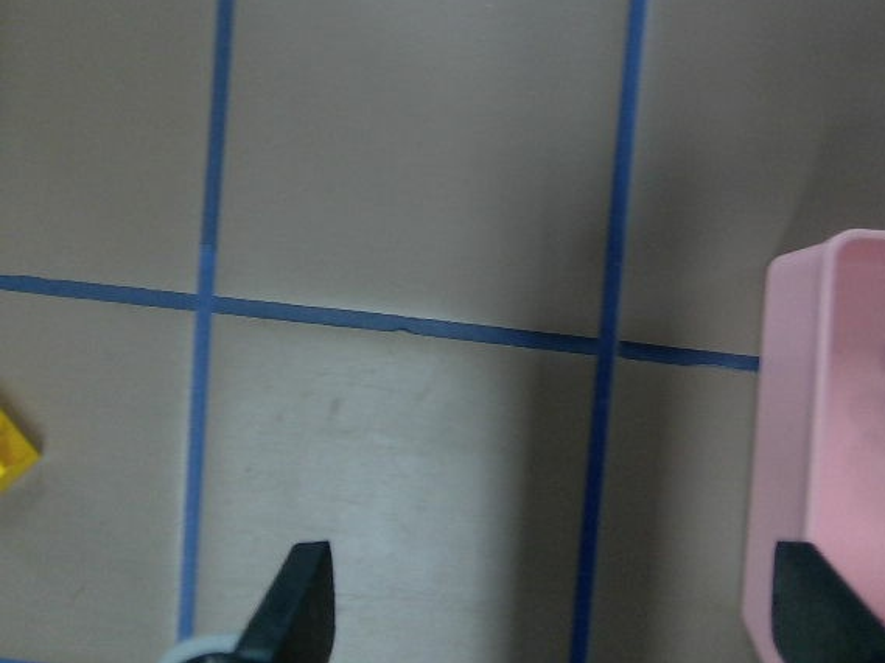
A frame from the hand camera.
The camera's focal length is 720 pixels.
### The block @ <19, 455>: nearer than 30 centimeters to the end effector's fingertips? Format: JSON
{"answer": false}

